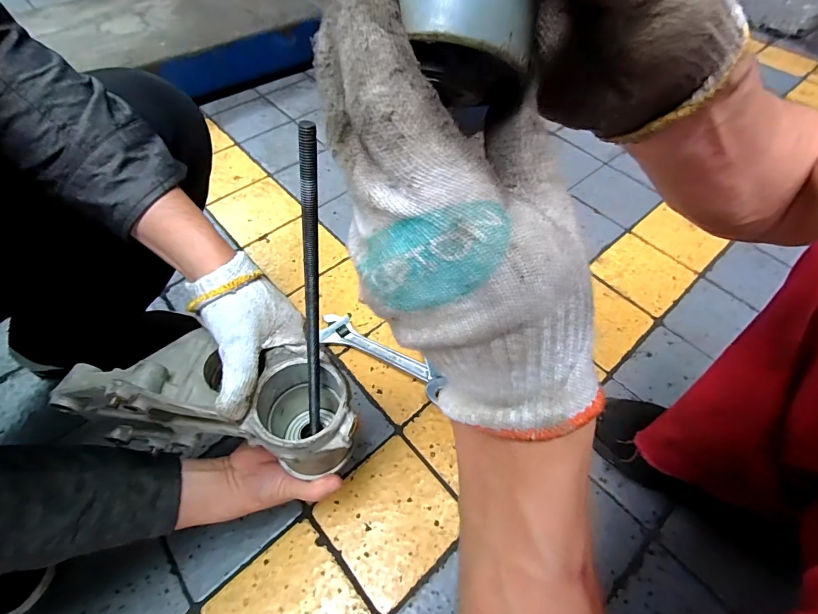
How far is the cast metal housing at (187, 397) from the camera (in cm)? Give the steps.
Edges: (50, 391), (352, 446)
Real size ≈ 26.4 cm
Apparent size = sqrt((352 - 50)^2 + (446 - 391)^2) = 307 px
Focal length ≈ 400 px
Depth = focal length * real size / apparent size = 400 * 26.4 / 307 = 34.4 cm
